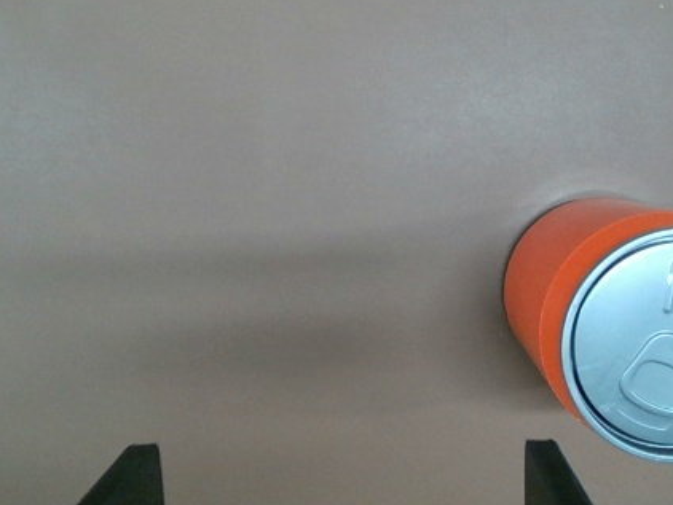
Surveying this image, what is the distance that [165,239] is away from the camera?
0.65m

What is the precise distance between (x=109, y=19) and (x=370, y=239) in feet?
1.12

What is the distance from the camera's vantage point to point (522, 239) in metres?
0.59

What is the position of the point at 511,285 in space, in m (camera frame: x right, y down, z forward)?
(0.164, 0.031, 0.571)

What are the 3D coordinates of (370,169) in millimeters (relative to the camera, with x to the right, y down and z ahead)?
(35, -83, 612)

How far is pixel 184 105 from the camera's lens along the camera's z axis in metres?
0.63

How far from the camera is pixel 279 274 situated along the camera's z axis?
0.64 meters

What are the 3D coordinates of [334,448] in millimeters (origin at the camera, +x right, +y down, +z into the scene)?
(-1, 207, 661)

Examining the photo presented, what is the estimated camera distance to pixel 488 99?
58.7 centimetres

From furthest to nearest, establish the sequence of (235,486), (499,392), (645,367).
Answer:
(235,486)
(499,392)
(645,367)

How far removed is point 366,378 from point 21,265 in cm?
38.1

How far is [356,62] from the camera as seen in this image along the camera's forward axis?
0.60 meters

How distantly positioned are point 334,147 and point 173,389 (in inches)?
12.11

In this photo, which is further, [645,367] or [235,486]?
[235,486]

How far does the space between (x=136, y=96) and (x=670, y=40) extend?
0.53 m

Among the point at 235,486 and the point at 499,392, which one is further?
the point at 235,486

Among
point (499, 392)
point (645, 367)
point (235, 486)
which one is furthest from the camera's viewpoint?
point (235, 486)

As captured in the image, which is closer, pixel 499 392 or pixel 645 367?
pixel 645 367

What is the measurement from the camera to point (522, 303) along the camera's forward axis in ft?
1.71

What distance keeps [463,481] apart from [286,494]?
0.621 ft

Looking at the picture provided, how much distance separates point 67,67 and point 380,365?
439mm

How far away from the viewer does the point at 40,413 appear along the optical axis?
2.282 feet

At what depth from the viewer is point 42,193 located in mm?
659
